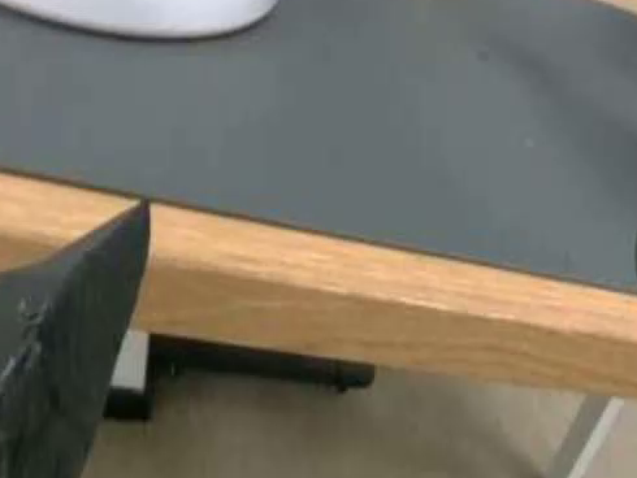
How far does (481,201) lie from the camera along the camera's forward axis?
0.282 meters

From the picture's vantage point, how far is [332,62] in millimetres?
337

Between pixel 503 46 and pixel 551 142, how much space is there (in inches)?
4.17

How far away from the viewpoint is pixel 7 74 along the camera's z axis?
25.0cm

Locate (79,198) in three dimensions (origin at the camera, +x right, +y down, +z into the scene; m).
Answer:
(-0.081, -0.010, 0.218)

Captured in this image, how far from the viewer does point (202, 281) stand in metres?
0.223

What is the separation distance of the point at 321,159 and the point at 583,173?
0.151 m

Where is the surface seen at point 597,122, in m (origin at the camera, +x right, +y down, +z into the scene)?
(0.173, -0.054, 0.384)

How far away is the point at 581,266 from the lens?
0.267 m

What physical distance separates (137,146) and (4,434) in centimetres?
16.8

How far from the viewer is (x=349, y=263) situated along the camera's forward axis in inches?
9.29

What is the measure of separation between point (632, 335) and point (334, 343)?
0.403 ft

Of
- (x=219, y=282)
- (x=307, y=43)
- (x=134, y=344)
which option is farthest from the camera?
(x=134, y=344)

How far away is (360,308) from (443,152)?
98mm

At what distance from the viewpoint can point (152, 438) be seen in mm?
1126

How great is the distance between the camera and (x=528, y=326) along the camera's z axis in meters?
0.241

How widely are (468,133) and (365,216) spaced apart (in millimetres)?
100

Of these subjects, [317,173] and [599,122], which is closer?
[317,173]

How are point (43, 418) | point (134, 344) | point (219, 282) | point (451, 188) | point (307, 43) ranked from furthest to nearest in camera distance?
1. point (134, 344)
2. point (307, 43)
3. point (451, 188)
4. point (219, 282)
5. point (43, 418)

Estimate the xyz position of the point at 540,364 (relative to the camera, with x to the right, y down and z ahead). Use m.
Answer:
(0.090, 0.038, 0.253)

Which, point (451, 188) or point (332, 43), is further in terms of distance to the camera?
point (332, 43)

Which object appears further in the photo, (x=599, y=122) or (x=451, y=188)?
(x=599, y=122)

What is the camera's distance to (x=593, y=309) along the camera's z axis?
0.834 feet
